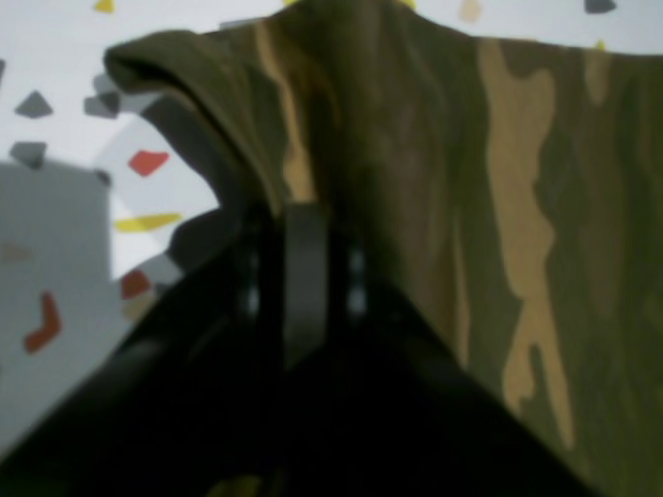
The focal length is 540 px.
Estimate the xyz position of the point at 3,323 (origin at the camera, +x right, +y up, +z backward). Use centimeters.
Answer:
(-7.3, -1.7, -11.3)

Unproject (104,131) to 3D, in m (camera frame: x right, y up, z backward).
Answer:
(-0.055, 0.028, -0.127)

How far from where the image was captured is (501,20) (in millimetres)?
165

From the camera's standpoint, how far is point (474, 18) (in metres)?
0.16

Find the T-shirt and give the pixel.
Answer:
[639,265]

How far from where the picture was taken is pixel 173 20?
139 millimetres

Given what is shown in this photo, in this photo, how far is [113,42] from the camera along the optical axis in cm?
13.3

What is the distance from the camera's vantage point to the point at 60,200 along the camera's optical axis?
0.12 meters

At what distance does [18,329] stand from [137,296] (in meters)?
0.03

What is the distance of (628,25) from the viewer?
17.6 centimetres

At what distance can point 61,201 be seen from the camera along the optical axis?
0.12 metres

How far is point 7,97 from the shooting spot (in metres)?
0.12
